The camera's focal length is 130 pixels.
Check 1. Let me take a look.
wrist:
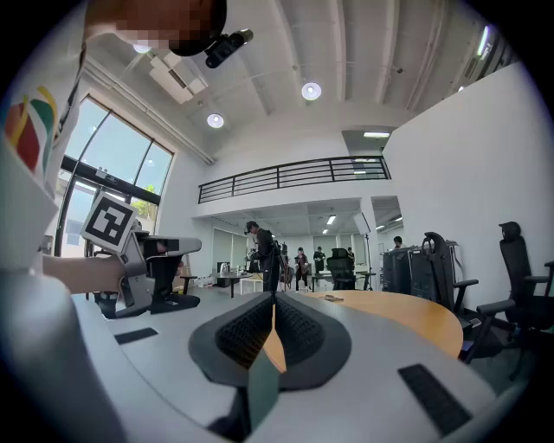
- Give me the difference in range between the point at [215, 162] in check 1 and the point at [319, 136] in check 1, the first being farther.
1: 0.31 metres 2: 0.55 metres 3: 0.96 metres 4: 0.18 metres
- 3
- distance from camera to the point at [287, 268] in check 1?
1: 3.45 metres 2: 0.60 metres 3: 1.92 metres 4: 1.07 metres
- 1
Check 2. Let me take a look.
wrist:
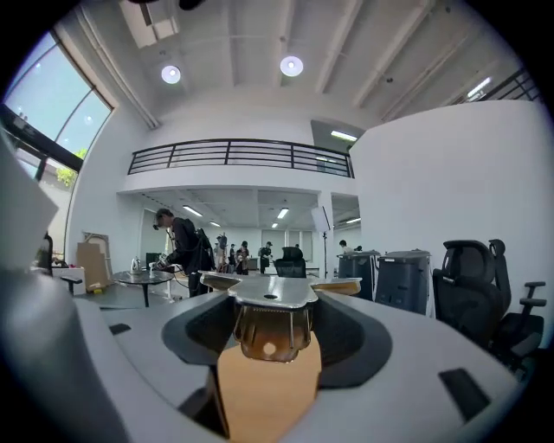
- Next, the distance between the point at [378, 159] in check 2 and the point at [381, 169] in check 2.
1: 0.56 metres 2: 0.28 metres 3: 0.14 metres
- 2
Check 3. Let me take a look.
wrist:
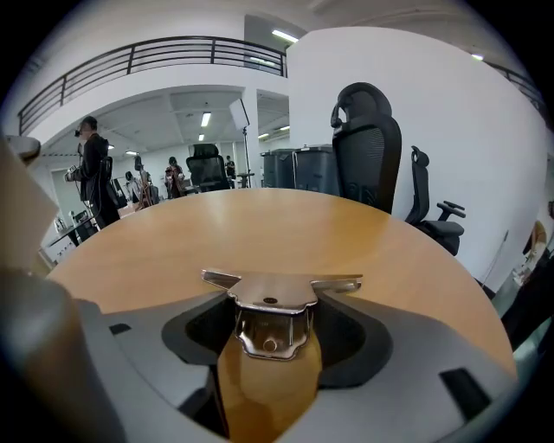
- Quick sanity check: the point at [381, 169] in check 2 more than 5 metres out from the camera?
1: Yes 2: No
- 2
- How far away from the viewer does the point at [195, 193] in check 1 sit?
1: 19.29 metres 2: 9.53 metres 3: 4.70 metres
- 3
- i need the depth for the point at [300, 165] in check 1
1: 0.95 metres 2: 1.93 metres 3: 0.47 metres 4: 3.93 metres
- 4
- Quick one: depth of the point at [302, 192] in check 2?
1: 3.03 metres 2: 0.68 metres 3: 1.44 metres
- 1
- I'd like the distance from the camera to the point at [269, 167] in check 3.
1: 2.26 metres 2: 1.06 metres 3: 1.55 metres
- 1
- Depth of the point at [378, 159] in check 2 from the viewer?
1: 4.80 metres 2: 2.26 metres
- 2
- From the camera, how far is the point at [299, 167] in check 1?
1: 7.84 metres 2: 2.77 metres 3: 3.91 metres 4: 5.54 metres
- 3
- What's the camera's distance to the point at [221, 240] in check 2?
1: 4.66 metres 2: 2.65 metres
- 2
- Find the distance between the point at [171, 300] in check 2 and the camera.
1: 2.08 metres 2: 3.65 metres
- 1
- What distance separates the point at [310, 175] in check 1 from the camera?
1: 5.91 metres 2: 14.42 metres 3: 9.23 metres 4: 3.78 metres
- 4
